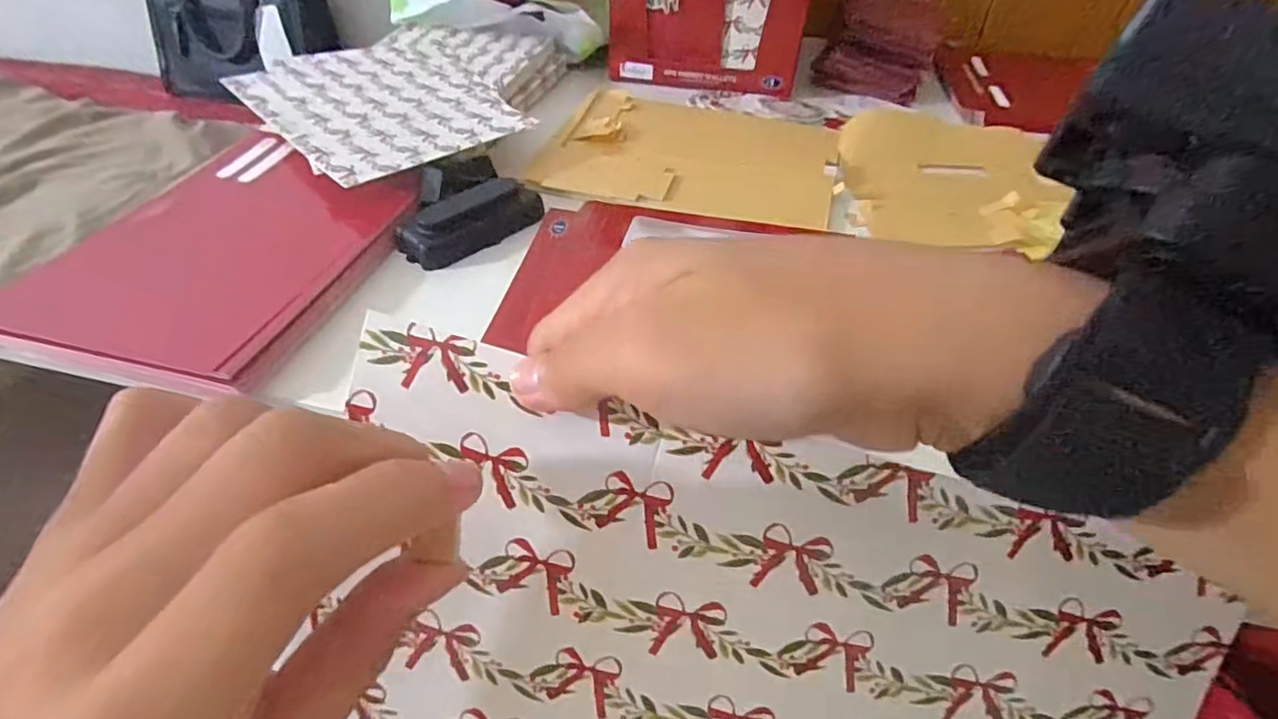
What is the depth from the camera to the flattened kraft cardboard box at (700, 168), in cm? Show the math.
Opposite edges: (537, 151), (831, 200)
True size parallel to the image plane: about 26.1 cm
Size in pixels = sqrt((831 - 537)^2 + (200 - 151)^2) = 298 px
Focal length: about 610 px
Depth = focal length * true size / size in pixels = 610 * 26.1 / 298 = 53.4 cm
